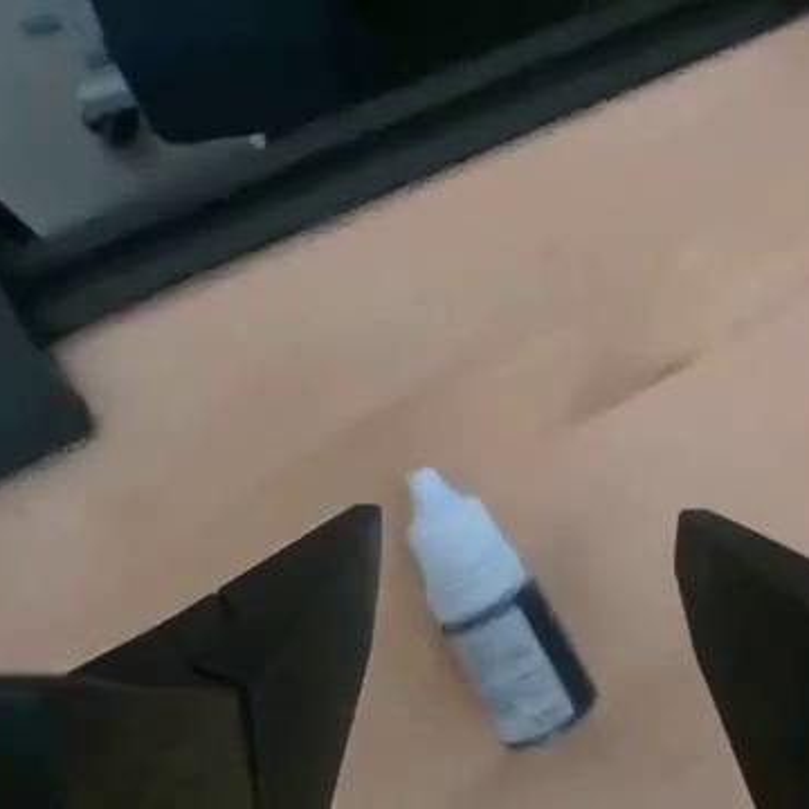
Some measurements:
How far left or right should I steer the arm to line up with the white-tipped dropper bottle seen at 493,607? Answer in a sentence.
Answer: The TCP must translate sideways to align with the white-tipped dropper bottle seen at 493,607, by 0.8 cm left.
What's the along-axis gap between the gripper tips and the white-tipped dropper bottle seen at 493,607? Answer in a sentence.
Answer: The forward distance from the fingertips along the gripper's axis to the white-tipped dropper bottle seen at 493,607 is 0.5 cm.
